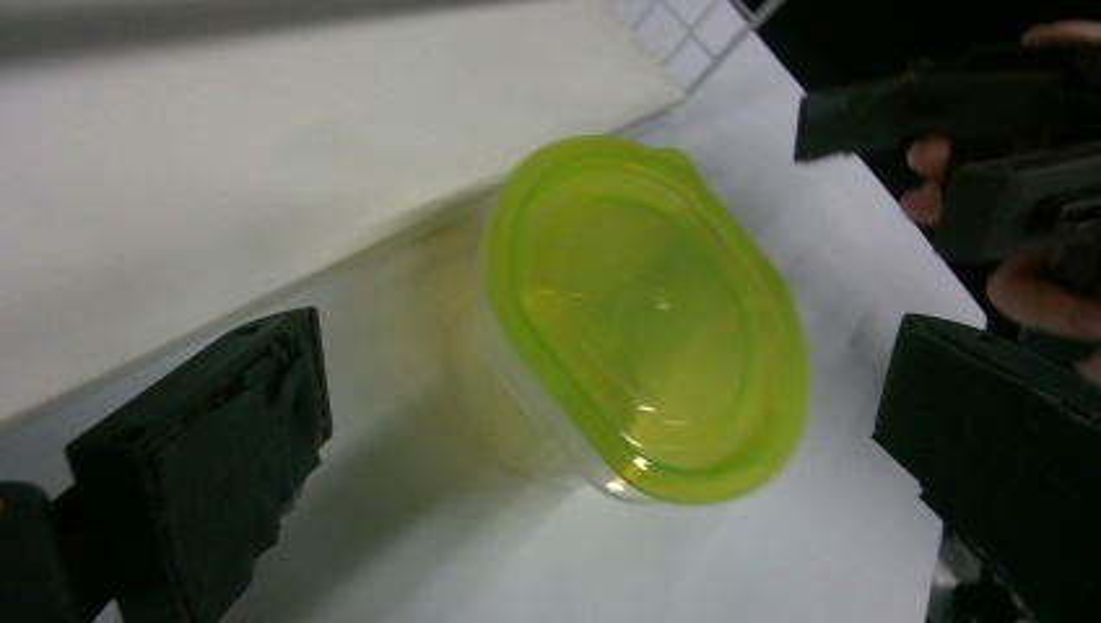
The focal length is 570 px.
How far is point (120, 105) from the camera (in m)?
0.146
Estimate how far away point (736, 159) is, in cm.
33.3
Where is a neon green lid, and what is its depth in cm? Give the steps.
Location: (640, 299)
Opposite edges: (525, 161), (774, 471)
Apparent size = √((774 − 525)² + (471 − 161)²) = 398 px
Physical size ≈ 10.1 cm
Depth = focal length × physical size / apparent size = 570 × 10.1 / 398 = 14.5 cm
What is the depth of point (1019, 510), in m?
0.067
